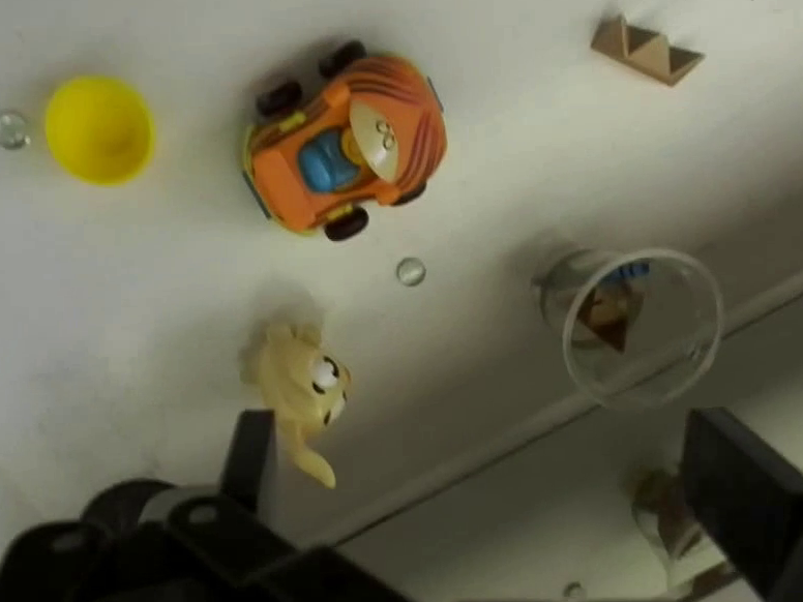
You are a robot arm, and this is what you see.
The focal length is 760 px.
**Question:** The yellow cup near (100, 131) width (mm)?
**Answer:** 62

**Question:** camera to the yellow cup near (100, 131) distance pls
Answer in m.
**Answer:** 0.448

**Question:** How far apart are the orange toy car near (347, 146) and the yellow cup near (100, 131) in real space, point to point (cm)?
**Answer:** 14.8

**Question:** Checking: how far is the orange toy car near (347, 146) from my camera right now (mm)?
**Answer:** 425

